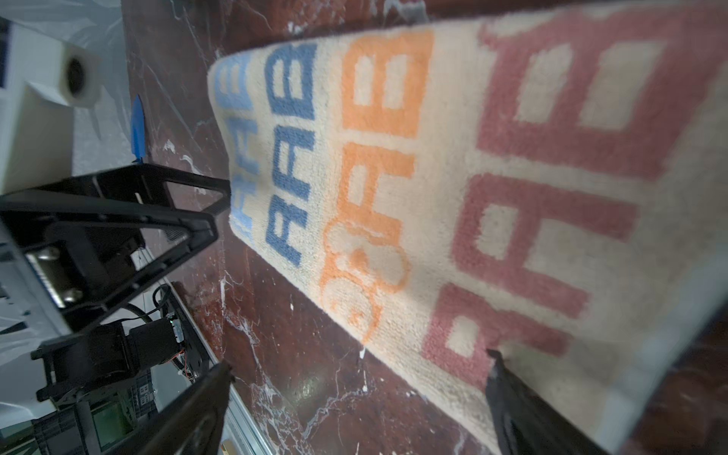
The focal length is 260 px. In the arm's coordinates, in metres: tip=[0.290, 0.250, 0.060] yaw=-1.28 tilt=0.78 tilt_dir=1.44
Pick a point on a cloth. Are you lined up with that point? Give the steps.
Cloth: at (479, 173)
Going straight down, the gripper lands at: (399, 335)
Offset right in the image ≈ 0.029 m
Offset up in the image ≈ 0.068 m
Image right, in the arm's axes = (cos(yaw), sin(yaw)) = (cos(-1.28), sin(-1.28)) = (0.287, -0.958)
Image up, in the arm's axes = (-sin(yaw), cos(yaw)) = (0.958, 0.287)
Move = offset right × image right + offset up × image up = 0.029 × (0.287, -0.958) + 0.068 × (0.958, 0.287) = (0.073, -0.008) m
Goal = tip + move = (0.290, 0.250) + (0.073, -0.008) = (0.363, 0.242) m
Length of the move = √(0.073² + (-0.008)²) = 0.073 m
Lined up (within 0.02 m)? 0.073 ≥ 0.02, so no
